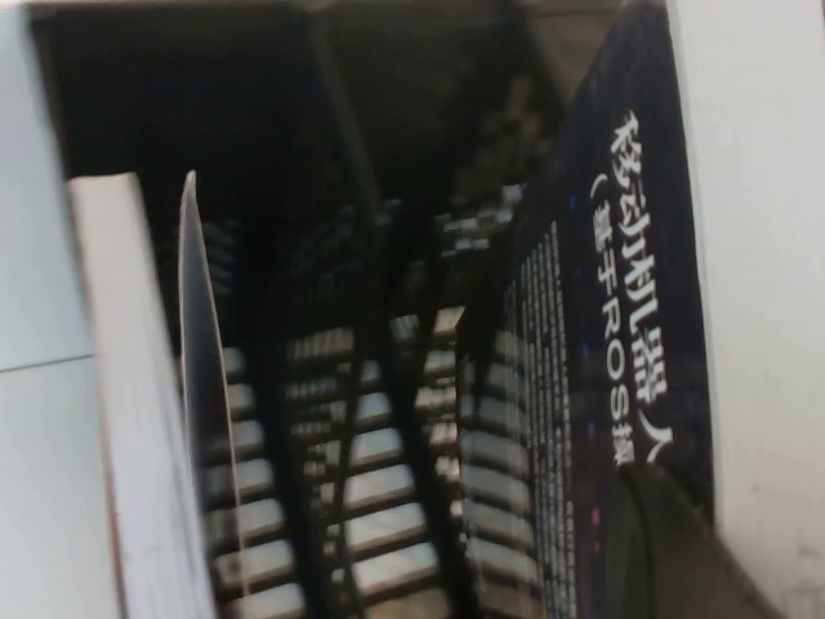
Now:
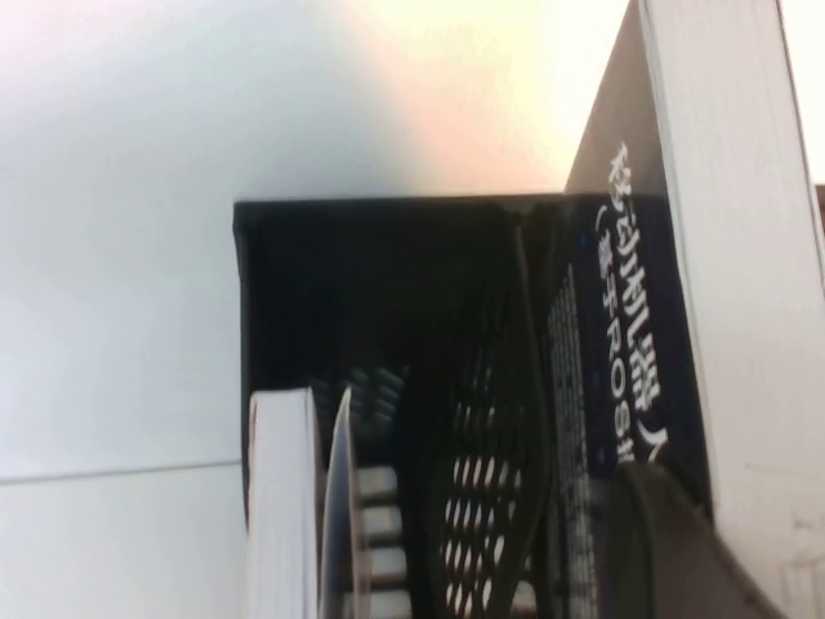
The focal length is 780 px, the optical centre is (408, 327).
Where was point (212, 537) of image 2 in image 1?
[41, 431]
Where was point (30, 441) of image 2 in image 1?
out of view
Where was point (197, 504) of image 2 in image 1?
[21, 402]
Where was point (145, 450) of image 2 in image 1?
out of view
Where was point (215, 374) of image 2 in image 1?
[22, 272]
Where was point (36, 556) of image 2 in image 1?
out of view
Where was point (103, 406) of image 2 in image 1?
out of view
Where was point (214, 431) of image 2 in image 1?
[29, 328]
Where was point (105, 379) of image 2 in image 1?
out of view
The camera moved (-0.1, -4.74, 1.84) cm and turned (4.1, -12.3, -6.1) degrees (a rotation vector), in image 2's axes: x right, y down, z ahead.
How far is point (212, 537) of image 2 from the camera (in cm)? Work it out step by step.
Same point in image 1: (41, 431)
Lens distortion: small
Corrected for the turn = (41, 431) rotated by (-4.1, 12.3, 6.1) degrees = (216, 450)
Parallax in y = 450 - 537 = -87 px
Pixels from centre = 450 - 327 = 123 px
Depth = (focal length * move down - pixels from centre * move ahead) / parallax = (780 * (-4.74) - 123 * 1.84) / (-87) = (-3697.2 - 226.32) / (-87) = -3923.52 / (-87) = 45.1 cm
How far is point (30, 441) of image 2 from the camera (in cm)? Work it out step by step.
Same point in image 1: out of view, so can't triangulate
Depth by eye ≈ 46.1 cm
